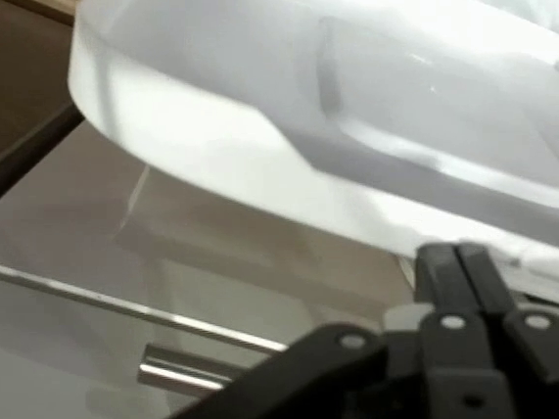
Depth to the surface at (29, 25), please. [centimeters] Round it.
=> 78 cm
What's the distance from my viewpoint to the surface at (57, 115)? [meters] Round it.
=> 0.53 m
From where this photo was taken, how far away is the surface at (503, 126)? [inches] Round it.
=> 12 in
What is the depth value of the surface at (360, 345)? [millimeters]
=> 121 mm
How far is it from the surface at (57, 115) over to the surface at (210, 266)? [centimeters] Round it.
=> 23 cm
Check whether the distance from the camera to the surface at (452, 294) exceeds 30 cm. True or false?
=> false
